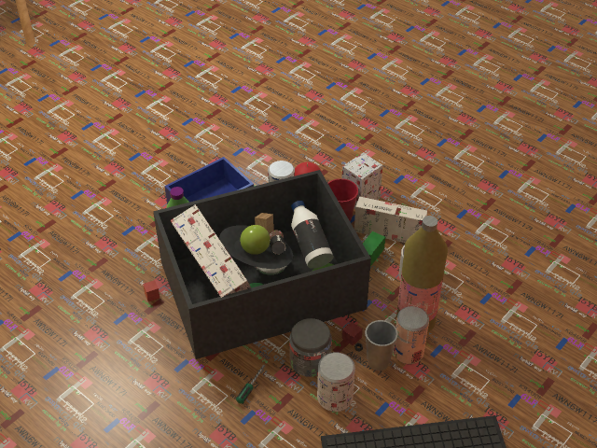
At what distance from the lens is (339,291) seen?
6.442ft

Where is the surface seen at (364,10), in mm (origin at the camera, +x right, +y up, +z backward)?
(211, 685, -2914)

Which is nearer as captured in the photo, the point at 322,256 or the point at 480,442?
the point at 480,442

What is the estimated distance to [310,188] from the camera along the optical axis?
2138mm

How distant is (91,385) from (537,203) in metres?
1.173

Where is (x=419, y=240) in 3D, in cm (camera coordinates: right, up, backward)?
(24.3, -3.3, -182.3)

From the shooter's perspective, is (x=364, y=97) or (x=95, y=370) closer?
(x=95, y=370)

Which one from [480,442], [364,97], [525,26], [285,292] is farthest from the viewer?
[525,26]

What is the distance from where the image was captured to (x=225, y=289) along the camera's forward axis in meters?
1.852

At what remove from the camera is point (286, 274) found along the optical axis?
2114mm

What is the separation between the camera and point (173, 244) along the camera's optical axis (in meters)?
2.104

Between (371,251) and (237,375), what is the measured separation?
0.439m

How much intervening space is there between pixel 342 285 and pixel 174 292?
1.234ft

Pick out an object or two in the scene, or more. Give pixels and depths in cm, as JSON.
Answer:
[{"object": "can", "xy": [336, 382], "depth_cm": 177.8}, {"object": "bottle", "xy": [423, 270], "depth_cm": 184.4}]

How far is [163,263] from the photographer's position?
209.6cm

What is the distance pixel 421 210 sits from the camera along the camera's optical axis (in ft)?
7.039

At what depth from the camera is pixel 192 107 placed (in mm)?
2560

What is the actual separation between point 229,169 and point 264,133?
22.3 centimetres
